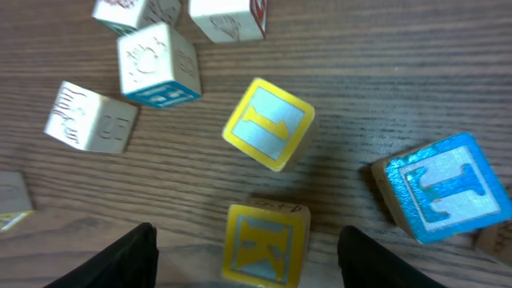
**Comparing the white printed cube @ x=91, y=119 with the yellow-edged cube @ x=270, y=128, which one lies closer to the fingertips of the gripper?**
the yellow-edged cube

**is the cream cube @ x=230, y=19 right of the gripper? (Y/N)**
N

**vertically in the picture, does the white printed cube @ x=91, y=119 go down or up to reach the cream cube @ x=230, y=19?**
up

**Moving 10 centimetres along the pointing direction, do the gripper's fingertips overshoot the cream cube @ x=230, y=19? (Y/N)**
Y

